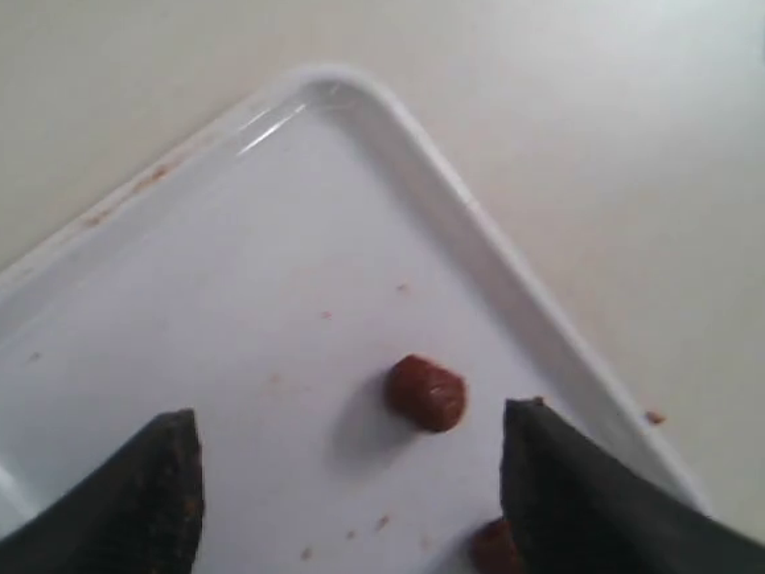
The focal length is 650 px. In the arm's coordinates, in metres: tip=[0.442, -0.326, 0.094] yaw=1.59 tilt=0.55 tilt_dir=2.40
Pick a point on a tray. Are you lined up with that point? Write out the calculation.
Tray: at (305, 246)
Where the gripper would land: (220, 383)
Error right in the image: about 0.031 m
Error up in the image: about 0.046 m
Image right, in the arm's axes = (cos(yaw), sin(yaw)) = (cos(1.59), sin(1.59)) = (-0.019, 1.000)
Image up, in the arm's axes = (-sin(yaw), cos(yaw)) = (-1.000, -0.019)
Move = error right * image right + error up * image up = 0.031 * (-0.019, 1.000) + 0.046 * (-1.000, -0.019) = (-0.047, 0.030) m
Goal = tip + move = (0.442, -0.326) + (-0.047, 0.030) = (0.395, -0.296) m
Distance to move = sqrt((-0.047)^2 + 0.030^2) = 0.056 m
Lined up (within 0.02 m)? 0.056 >= 0.02, so no
